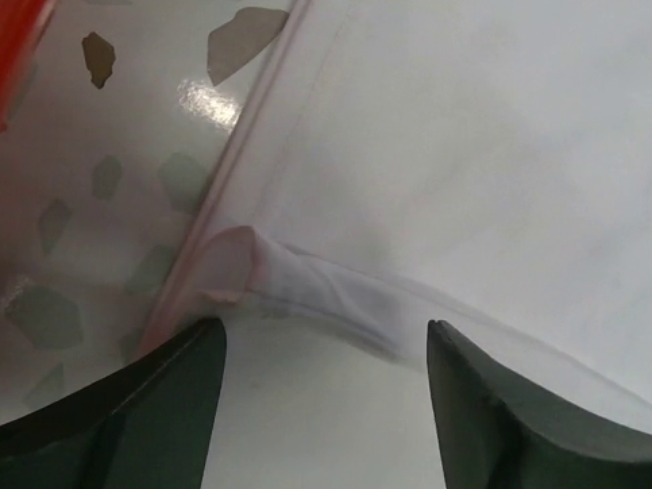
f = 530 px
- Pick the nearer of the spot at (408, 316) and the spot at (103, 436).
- The spot at (103, 436)
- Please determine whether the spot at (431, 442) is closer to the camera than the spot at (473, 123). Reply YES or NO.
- NO
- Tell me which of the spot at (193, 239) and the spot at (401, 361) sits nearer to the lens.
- The spot at (193, 239)
